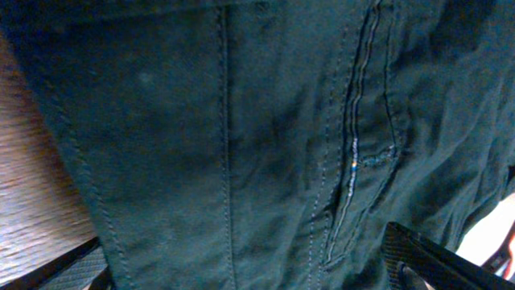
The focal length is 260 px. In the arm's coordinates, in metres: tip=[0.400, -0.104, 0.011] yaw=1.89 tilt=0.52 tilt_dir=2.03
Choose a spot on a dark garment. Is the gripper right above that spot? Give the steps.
Dark garment: pixel (272, 125)
Spot straight below the gripper: (234, 211)
Gap right in the picture ≈ 0.021 m
Gap up in the picture ≈ 0.034 m
Picture right, in the arm's axes = (cos(yaw), sin(yaw)) = (cos(1.89), sin(1.89)) = (-0.314, 0.949)
Picture up, in the arm's axes = (-sin(yaw), cos(yaw)) = (-0.949, -0.314)
Move = gap right × picture right + gap up × picture up = 0.021 × (-0.314, 0.949) + 0.034 × (-0.949, -0.314) = (-0.039, 0.009) m
Goal = tip + move = (0.400, -0.104) + (-0.039, 0.009) = (0.361, -0.095) m
Distance to move = √((-0.039)² + 0.009²) = 0.040 m
Lined up (within 0.02 m)? 0.040 ≥ 0.02, so no
